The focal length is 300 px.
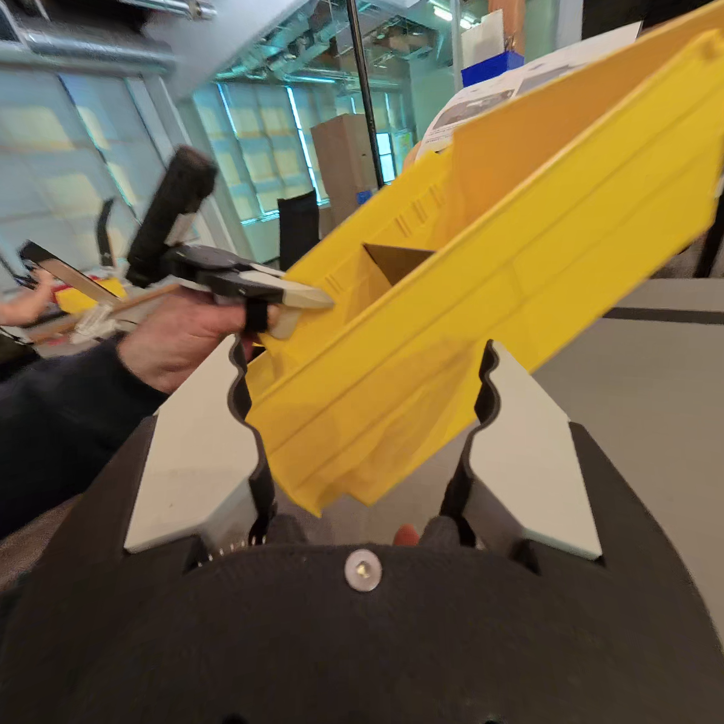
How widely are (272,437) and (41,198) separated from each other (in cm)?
552.6

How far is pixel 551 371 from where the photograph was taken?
0.420 m

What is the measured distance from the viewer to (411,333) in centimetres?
13.9

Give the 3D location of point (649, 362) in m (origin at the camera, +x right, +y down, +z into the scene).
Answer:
(0.371, 0.000, 0.392)

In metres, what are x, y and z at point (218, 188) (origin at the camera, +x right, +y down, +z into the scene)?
(-2.288, -2.763, 4.844)

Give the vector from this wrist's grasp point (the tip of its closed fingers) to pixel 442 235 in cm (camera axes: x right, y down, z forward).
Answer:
(8.7, -12.3, 17.9)

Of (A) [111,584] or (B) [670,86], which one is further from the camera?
(B) [670,86]

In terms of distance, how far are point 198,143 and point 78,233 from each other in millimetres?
2078

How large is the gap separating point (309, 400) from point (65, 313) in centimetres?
219.5

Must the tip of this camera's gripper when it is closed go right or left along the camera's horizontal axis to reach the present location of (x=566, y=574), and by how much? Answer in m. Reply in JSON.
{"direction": "right", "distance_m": 0.035}

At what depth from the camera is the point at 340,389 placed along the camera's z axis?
0.140 metres

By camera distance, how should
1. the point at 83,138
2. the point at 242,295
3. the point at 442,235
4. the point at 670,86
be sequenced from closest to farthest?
the point at 670,86 → the point at 242,295 → the point at 442,235 → the point at 83,138

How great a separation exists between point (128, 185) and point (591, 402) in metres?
5.829

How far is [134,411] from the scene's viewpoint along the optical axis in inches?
10.39

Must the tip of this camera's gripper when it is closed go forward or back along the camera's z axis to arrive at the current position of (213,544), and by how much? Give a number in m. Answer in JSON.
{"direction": "back", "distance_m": 0.091}

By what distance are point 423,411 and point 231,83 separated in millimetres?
6779

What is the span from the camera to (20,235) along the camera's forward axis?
3.552 m

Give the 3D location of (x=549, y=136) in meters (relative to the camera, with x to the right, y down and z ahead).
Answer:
(0.139, -0.167, 0.225)

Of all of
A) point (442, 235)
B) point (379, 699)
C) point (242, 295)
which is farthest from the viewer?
point (442, 235)

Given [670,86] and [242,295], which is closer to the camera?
[670,86]

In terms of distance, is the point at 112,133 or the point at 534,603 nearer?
the point at 534,603

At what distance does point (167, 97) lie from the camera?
4.061m

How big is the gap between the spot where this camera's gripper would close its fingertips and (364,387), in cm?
2.8

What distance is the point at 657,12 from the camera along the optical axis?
1.057 m

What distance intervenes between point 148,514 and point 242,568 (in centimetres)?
2.6

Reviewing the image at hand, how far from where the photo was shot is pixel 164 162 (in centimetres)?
445.7

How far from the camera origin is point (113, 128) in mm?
4028
